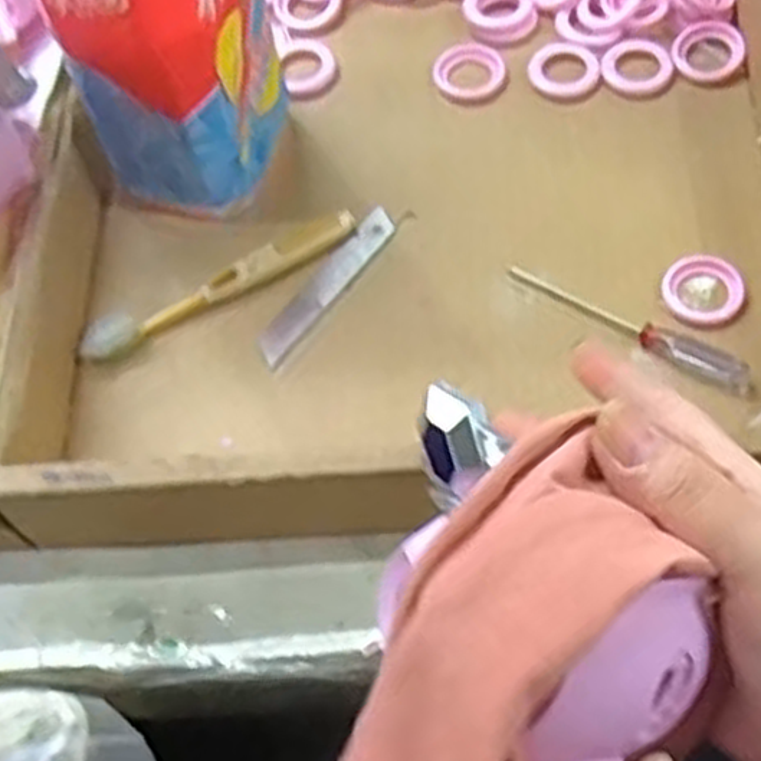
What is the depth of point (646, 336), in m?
0.482
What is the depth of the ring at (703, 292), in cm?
49.7
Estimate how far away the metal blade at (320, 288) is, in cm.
51.1
